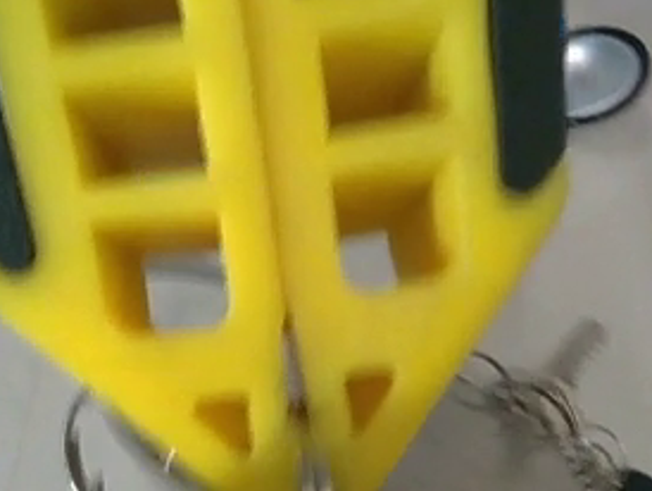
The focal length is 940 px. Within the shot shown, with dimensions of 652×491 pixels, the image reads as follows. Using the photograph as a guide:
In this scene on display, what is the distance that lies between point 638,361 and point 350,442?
216 mm

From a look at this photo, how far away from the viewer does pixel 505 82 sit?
0.254ft

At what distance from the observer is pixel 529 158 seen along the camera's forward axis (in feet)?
0.260

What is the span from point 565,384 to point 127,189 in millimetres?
212

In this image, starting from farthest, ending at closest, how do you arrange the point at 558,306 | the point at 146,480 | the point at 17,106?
1. the point at 558,306
2. the point at 146,480
3. the point at 17,106

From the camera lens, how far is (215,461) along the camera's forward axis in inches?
3.17

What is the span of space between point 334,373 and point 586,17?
1.148ft

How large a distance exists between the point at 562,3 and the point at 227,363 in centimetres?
4.0

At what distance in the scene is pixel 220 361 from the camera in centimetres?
7.9

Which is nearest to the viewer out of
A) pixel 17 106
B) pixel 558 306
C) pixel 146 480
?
pixel 17 106

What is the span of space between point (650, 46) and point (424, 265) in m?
0.342

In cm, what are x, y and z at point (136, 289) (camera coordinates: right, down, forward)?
(-1.8, 0.4, 8.6)

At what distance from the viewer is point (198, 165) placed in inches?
3.52

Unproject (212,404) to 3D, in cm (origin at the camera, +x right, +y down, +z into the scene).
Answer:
(-1.0, 1.4, 8.2)

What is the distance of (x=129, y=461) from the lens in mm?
218

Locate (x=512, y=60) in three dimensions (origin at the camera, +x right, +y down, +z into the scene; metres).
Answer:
(0.015, -0.015, 0.077)

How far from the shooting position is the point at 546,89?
78 mm

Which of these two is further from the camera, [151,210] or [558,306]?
[558,306]

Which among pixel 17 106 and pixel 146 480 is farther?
pixel 146 480

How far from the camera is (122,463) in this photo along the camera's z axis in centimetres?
21.7

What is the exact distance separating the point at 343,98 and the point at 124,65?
20mm

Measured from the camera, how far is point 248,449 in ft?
0.270
